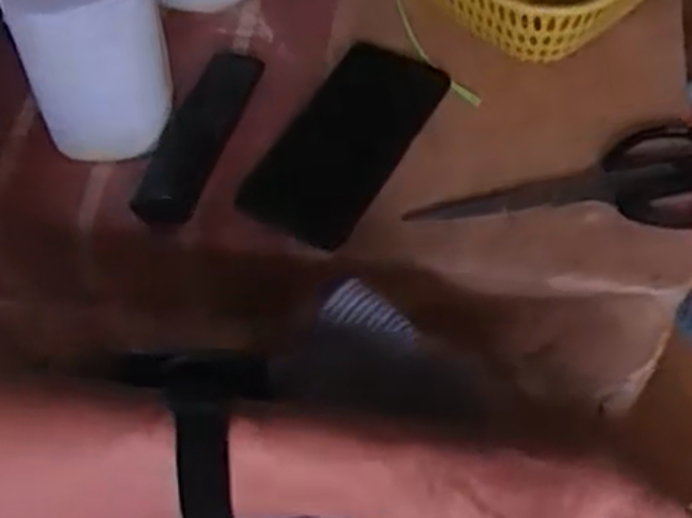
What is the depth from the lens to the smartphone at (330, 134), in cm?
68.4
